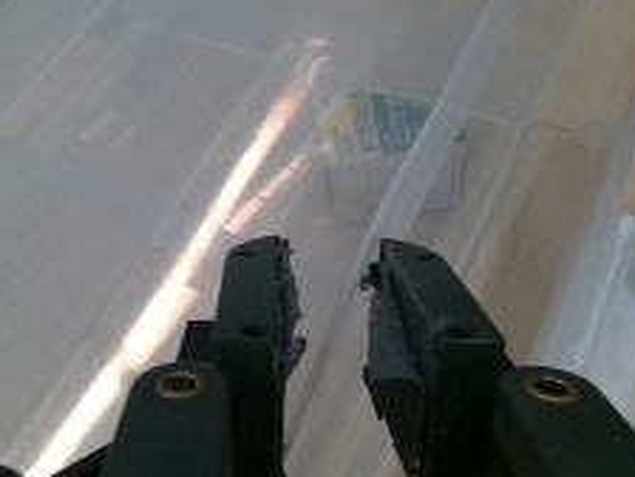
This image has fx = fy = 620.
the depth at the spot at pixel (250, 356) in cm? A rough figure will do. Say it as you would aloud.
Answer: Eight centimetres.
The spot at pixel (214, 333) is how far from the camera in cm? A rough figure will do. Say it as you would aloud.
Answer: Eight centimetres.
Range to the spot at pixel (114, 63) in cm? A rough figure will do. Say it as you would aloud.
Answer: Thirty-nine centimetres.
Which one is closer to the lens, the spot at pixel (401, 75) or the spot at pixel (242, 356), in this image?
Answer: The spot at pixel (242, 356).
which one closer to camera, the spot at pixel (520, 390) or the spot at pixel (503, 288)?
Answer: The spot at pixel (520, 390).
